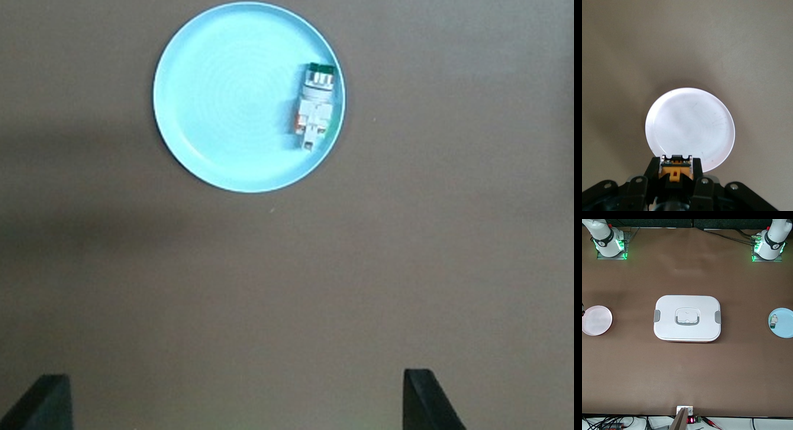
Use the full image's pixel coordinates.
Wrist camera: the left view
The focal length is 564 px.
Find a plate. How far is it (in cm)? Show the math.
Location: (250, 98)
Edge pixels: (153, 97), (345, 97)
Size in pixels = 345 − 153 = 192 px
True size ≈ 18.8 cm
Depth = focal length × true size ÷ size in pixels = 564 × 18.8 ÷ 192 = 55.2 cm
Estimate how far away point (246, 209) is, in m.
0.59
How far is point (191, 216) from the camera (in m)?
0.59
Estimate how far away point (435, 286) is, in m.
0.61
